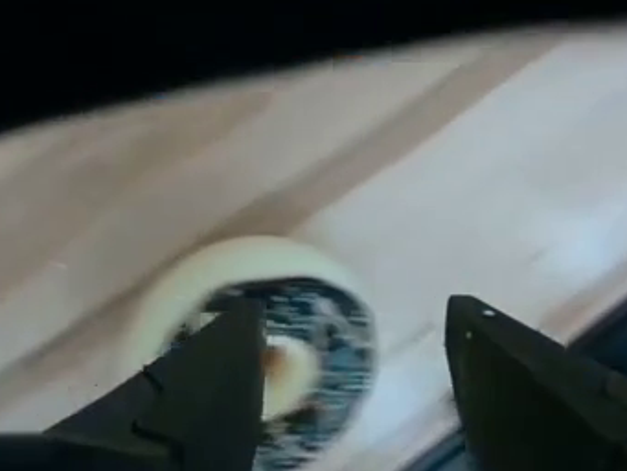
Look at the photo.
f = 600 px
Prompt: distance from camera to the dark brown frosted donut at (313, 348)?
a. 18.8 centimetres
b. 11.9 centimetres
c. 4.7 centimetres
d. 7.5 centimetres
Response: a. 18.8 centimetres

Prompt: What depth would a depth sensor at the camera report for pixel (184, 379)?
a. 1.2 centimetres
b. 3.9 centimetres
c. 2.1 centimetres
d. 7.3 centimetres
Response: d. 7.3 centimetres

Prompt: At what distance from the camera does pixel (92, 155) appear?
a. 16.7 centimetres
b. 11.0 centimetres
Response: a. 16.7 centimetres

Prompt: Estimate the camera's range to pixel (0, 164).
a. 15.9 centimetres
b. 143.1 centimetres
c. 33.1 centimetres
d. 68.8 centimetres
Response: a. 15.9 centimetres

Prompt: Please tell me whether pixel (311, 343) or pixel (607, 286) is farther from the camera.
a. pixel (607, 286)
b. pixel (311, 343)
Response: a. pixel (607, 286)

Prompt: How far is the dark brown frosted donut at (313, 348) from pixel (602, 52)?
a. 151.6 centimetres
b. 70.4 centimetres
c. 15.2 centimetres
d. 32.7 centimetres
Response: c. 15.2 centimetres

Prompt: What's the additional depth of pixel (602, 52) compared with pixel (151, 247)?
a. 1.6 centimetres
b. 3.5 centimetres
c. 0.8 centimetres
d. 0.4 centimetres
Response: b. 3.5 centimetres

